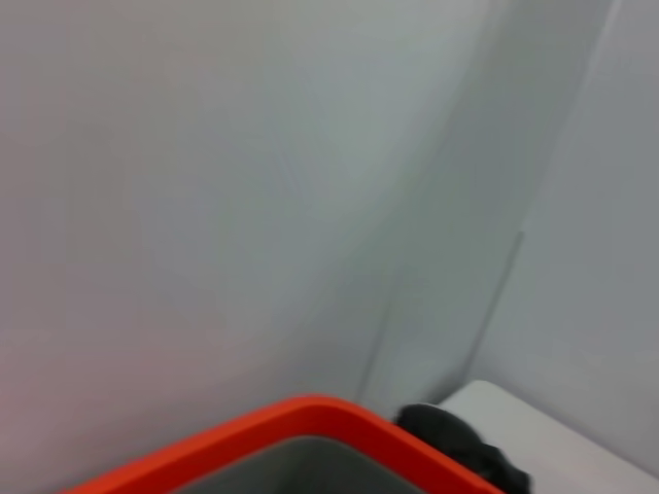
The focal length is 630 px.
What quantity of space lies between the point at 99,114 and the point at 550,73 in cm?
53.5

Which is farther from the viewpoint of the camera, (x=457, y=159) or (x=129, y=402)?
(x=457, y=159)

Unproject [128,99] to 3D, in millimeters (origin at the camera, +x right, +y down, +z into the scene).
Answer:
(-74, -58, 242)

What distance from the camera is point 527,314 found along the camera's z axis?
32.92 inches

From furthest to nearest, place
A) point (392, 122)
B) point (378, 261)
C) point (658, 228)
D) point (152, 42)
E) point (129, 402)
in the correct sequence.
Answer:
point (658, 228) > point (378, 261) > point (392, 122) > point (129, 402) > point (152, 42)

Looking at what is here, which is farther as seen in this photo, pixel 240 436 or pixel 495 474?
pixel 495 474

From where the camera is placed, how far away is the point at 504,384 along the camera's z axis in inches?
34.18

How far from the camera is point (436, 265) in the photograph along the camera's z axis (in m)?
0.590

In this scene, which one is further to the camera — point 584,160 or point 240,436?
point 584,160

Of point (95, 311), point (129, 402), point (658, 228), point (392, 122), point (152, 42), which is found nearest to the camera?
point (152, 42)

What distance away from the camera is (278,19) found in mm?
288

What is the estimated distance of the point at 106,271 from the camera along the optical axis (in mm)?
270

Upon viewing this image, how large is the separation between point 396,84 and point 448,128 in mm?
106

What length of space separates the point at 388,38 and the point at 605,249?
520mm

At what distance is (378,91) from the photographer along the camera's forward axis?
38.1cm

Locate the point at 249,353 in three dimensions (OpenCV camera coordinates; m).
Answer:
(-0.045, 0.063, 0.386)

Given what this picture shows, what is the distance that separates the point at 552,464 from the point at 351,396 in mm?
320

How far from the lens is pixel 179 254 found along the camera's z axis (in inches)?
11.80

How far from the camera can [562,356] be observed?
0.819m

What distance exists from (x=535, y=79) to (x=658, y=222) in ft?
0.841

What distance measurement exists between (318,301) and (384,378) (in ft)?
0.644

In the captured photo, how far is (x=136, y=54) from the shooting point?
9.30 inches

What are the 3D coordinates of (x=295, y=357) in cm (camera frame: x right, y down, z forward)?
(-1.9, 7.4, 43.4)
